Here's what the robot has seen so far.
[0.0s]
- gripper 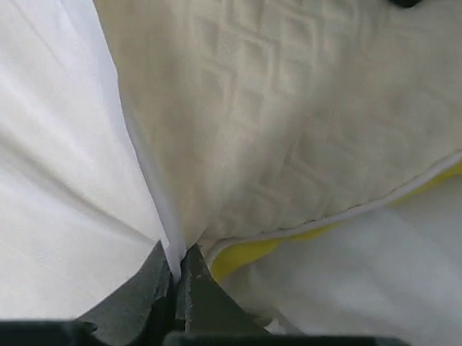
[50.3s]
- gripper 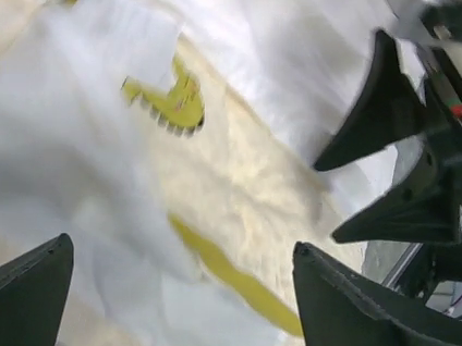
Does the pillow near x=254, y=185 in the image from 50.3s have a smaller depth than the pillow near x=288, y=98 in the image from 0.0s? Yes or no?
no
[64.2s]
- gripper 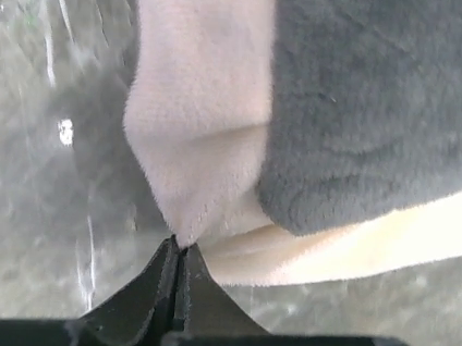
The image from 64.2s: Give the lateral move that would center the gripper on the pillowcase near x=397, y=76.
6.7 cm right
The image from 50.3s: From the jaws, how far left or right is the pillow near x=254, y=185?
4.5 cm right
